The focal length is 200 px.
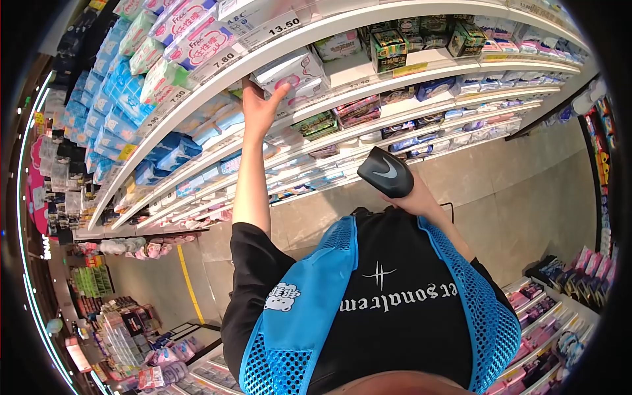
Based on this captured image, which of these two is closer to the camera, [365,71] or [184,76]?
[184,76]

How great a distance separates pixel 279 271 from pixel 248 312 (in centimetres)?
10.4

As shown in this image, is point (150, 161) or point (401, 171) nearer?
point (401, 171)

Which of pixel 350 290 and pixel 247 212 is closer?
pixel 350 290

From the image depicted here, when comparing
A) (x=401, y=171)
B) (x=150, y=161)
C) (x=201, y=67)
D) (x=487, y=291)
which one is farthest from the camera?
(x=150, y=161)

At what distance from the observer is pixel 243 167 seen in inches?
15.01

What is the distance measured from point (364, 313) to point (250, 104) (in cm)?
37.3

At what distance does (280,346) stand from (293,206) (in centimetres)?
153.1

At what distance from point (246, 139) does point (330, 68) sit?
0.922 feet

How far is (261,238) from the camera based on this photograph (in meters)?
0.388

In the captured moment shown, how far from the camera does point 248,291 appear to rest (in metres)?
0.268

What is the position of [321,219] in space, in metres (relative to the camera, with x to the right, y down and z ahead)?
(0.061, 0.192, 1.628)

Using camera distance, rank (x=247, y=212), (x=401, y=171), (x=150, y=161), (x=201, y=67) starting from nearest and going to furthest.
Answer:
(x=201, y=67) < (x=401, y=171) < (x=247, y=212) < (x=150, y=161)

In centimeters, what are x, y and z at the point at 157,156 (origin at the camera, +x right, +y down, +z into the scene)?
(-46.4, -11.7, 46.4)

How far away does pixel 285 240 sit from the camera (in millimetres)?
1695

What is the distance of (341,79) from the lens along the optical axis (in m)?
0.424

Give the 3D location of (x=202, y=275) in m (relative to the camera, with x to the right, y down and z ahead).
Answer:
(-1.471, 1.058, 2.242)

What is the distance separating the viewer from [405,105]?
1.988ft

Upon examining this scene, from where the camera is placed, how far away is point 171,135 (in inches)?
16.30

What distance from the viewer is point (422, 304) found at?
7.16 inches

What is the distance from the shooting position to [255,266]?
0.308 meters

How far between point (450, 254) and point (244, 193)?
38.1cm

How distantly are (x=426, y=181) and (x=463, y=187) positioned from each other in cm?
32.8
